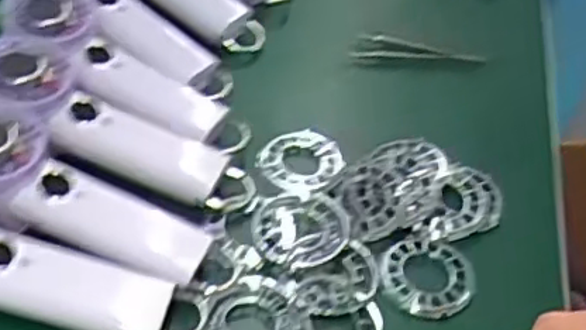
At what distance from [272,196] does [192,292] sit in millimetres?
102

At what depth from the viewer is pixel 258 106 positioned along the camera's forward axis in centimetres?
61.8

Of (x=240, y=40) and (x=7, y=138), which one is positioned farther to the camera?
(x=240, y=40)

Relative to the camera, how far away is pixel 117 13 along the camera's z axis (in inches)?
24.21

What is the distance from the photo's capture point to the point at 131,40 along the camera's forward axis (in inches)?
23.58

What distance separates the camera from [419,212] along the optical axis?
527mm

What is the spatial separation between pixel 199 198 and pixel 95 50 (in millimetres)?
146

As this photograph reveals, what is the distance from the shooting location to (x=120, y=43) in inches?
23.26

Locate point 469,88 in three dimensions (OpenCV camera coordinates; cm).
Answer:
(14.2, -6.2, 64.7)

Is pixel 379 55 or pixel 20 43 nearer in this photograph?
pixel 20 43

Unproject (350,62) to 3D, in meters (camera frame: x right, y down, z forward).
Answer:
(0.047, -0.085, 0.663)

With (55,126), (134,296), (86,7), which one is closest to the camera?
(134,296)

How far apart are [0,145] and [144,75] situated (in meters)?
0.138

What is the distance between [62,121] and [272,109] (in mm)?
169

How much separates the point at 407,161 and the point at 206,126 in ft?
0.467

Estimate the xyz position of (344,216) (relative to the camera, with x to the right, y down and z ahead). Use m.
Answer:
(0.033, 0.034, 0.518)

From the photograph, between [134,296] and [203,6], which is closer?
[134,296]

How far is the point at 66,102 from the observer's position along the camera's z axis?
20.69 inches

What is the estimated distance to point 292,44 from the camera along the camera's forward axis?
68.6 cm

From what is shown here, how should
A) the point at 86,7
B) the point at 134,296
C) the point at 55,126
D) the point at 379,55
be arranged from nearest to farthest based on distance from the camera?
the point at 134,296 → the point at 55,126 → the point at 86,7 → the point at 379,55

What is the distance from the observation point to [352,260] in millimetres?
504

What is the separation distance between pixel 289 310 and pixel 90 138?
0.571 ft

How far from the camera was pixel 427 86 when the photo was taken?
25.48 inches
